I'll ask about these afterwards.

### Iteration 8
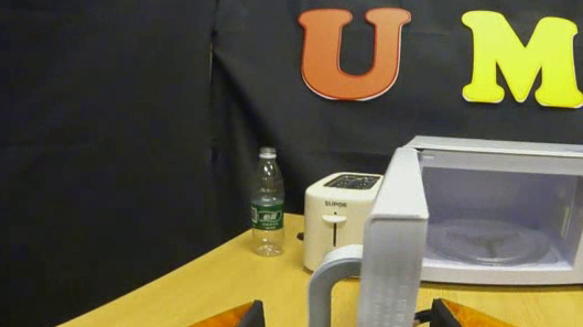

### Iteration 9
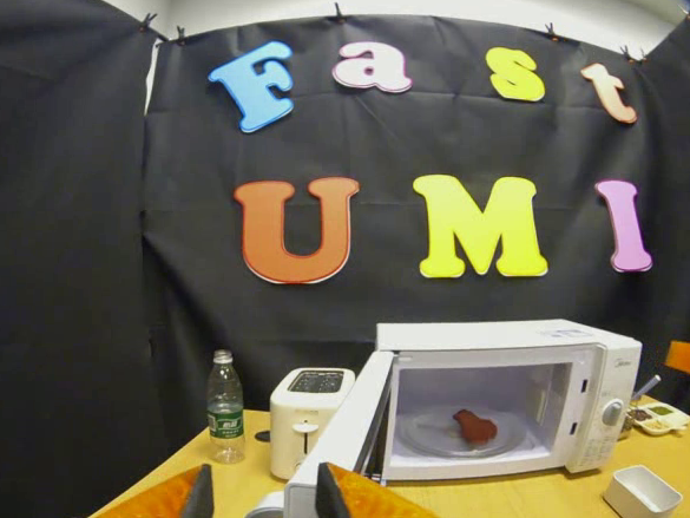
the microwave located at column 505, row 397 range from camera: 635 mm
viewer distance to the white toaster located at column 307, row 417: 460 mm
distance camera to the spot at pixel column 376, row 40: 983 mm
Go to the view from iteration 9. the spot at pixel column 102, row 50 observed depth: 722 mm
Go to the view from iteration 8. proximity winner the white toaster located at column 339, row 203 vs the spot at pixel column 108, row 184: the white toaster located at column 339, row 203
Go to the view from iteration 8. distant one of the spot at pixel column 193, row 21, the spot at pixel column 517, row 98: the spot at pixel column 193, row 21
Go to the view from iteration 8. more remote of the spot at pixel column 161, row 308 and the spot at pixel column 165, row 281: the spot at pixel column 165, row 281
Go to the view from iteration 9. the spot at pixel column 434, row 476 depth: 463 mm
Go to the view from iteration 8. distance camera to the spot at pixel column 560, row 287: 399 mm
